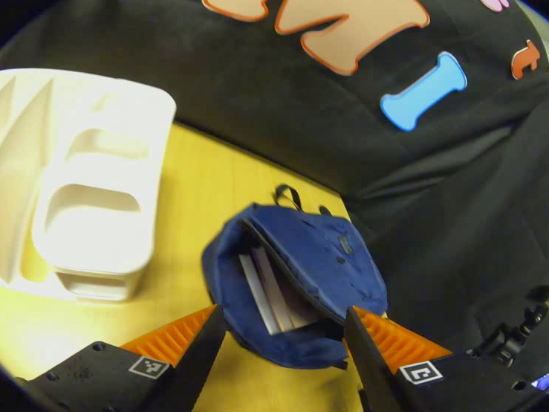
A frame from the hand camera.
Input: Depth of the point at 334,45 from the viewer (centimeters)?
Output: 34.0 cm.
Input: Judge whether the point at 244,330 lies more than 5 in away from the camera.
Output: Yep.
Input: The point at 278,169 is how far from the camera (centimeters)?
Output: 68.9 cm.
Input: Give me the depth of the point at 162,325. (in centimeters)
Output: 25.7 cm.
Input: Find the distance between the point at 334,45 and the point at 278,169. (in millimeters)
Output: 425 mm.
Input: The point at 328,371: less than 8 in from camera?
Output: Nope.
